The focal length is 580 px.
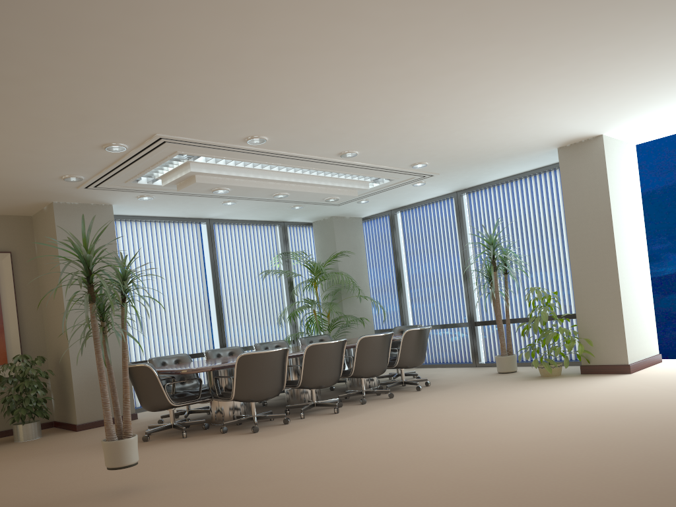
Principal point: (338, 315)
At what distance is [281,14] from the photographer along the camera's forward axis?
365 cm

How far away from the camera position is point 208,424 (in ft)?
22.0

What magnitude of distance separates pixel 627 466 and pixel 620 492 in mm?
517

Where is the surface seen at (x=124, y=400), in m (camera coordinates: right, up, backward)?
(-1.59, -0.63, -4.32)

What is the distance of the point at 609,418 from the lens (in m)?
4.96

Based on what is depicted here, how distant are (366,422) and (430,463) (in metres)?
1.92

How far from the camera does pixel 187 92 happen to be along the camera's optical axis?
15.3 feet

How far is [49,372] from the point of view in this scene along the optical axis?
7.64 m

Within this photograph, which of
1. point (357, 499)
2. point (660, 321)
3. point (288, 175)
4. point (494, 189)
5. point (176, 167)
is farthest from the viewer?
point (660, 321)

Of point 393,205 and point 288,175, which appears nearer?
point 288,175

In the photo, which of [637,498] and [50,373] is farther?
[50,373]

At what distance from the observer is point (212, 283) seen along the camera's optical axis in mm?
9953

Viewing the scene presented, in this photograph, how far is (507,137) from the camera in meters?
7.01

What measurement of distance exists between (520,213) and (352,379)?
3827 millimetres

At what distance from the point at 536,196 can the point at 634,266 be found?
2.03m

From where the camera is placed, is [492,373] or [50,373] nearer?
[50,373]

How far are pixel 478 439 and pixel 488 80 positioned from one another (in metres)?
3.11

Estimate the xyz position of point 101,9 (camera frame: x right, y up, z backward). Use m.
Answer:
(-1.37, 1.78, -3.38)

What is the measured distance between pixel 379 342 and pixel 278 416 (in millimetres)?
1636

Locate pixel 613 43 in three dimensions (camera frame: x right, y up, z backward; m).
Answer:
(2.19, 2.17, -4.63)

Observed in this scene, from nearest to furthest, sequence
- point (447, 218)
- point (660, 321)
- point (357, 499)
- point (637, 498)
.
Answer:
point (637, 498) < point (357, 499) < point (447, 218) < point (660, 321)

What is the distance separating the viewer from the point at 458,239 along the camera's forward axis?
33.4 ft

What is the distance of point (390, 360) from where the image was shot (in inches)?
336
